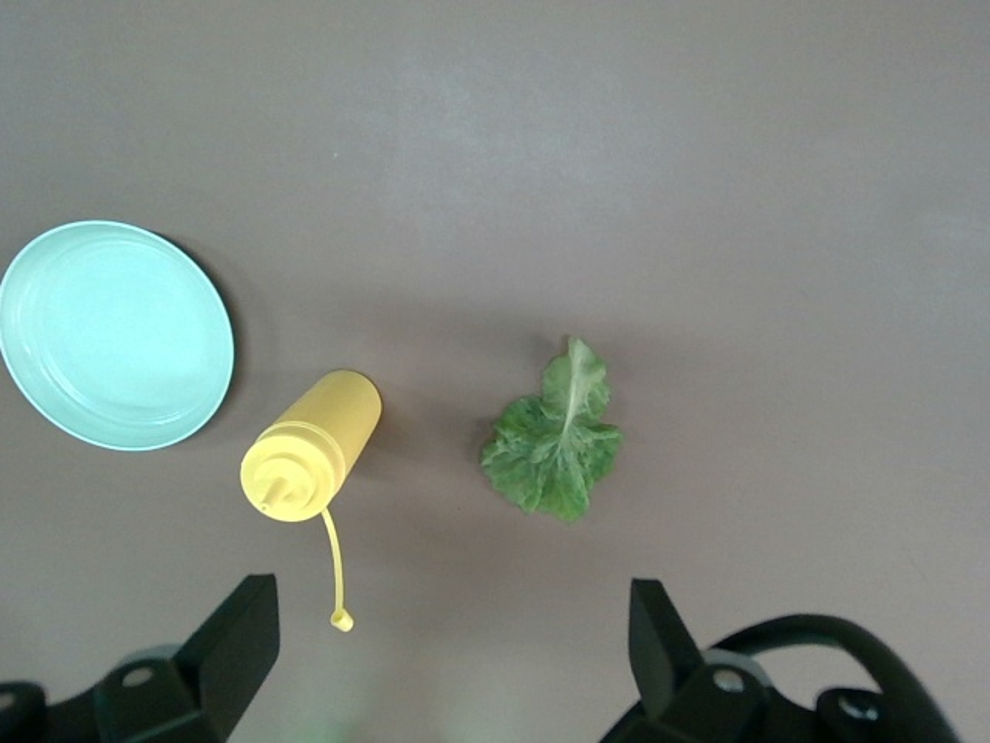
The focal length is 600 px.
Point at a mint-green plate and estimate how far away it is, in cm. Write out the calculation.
Position in the image: (115, 325)
Edges: (116, 223), (116, 448)
Apparent span = 448 - 223 = 225 px
Actual span ≈ 19.8 cm
Distance = focal length * actual span / apparent span = 600 * 19.8 / 225 = 52.8 cm
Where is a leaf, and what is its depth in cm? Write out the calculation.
Position in the image: (551, 448)
Edges: (512, 502), (605, 384)
Apparent span = sqrt((605 - 512)^2 + (502 - 384)^2) = 150 px
Actual span ≈ 14.1 cm
Distance = focal length * actual span / apparent span = 600 * 14.1 / 150 = 56.4 cm
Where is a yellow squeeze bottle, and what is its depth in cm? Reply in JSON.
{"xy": [297, 465], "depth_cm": 37.2}
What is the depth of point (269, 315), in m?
0.523
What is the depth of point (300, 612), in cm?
60.1
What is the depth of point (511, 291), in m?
0.518
